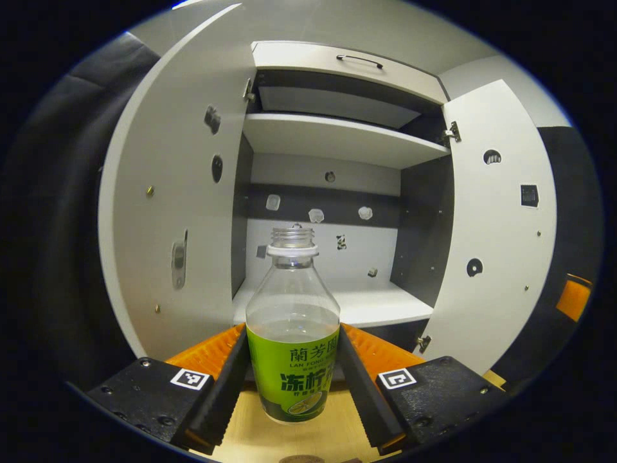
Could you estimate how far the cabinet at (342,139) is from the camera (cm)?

about 43.3 centimeters

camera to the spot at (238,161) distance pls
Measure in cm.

about 39.9 centimeters

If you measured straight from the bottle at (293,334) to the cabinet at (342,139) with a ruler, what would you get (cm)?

about 46.3 centimeters

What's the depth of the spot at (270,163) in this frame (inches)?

about 22.6 inches

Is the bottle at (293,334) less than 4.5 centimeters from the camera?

no

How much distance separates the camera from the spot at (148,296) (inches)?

about 4.0 inches

